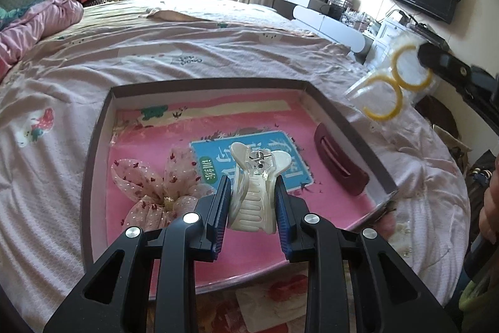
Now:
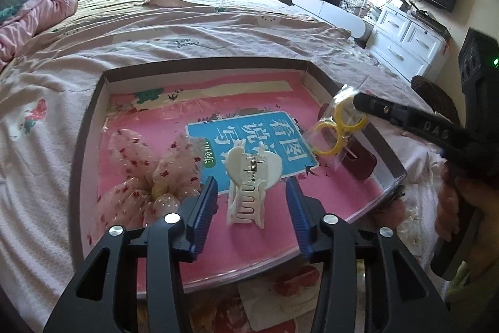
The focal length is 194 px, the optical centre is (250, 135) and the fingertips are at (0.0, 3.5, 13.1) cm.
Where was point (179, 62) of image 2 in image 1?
[184, 82]
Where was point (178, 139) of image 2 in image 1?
[182, 156]
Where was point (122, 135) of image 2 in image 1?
[129, 150]
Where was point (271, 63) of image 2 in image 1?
[271, 83]
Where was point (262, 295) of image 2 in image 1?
[258, 300]
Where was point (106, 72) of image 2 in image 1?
[114, 88]
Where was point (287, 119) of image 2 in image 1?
[285, 139]
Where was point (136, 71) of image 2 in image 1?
[143, 88]
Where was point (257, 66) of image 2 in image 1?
[257, 86]
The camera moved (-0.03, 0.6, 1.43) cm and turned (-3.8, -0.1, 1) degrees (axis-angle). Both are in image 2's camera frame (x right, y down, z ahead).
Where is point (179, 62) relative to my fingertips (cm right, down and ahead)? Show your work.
Same point in image 1: (184, 82)
Lens distortion: too large to triangulate
Estimated depth ~ 21.4 cm
Right of the camera ~ -8.7 cm
Down from the camera ~ -8.9 cm
Offset = (right, down, depth) - fingertips = (-8.7, -8.9, 21.4) - (0.0, 3.5, 13.1) = (-8.7, -12.4, 8.3) cm
Would the fingertips close on that exact spot? no
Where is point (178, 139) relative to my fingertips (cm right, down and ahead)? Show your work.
Same point in image 1: (182, 156)
Lens distortion: small
Corrected for the turn = (182, 156) rotated by (3.8, 0.1, -1) degrees = (183, 144)
Parallax in x = 183 - 178 = 5 px, too small to triangulate
Estimated depth ~ 14.0 cm
Right of the camera ~ -5.5 cm
Down from the camera ~ 0.3 cm
Offset = (right, down, depth) - fingertips = (-5.5, 0.3, 14.0) - (0.0, 3.5, 13.1) = (-5.5, -3.2, 0.9) cm
Would the fingertips close on that exact spot? no
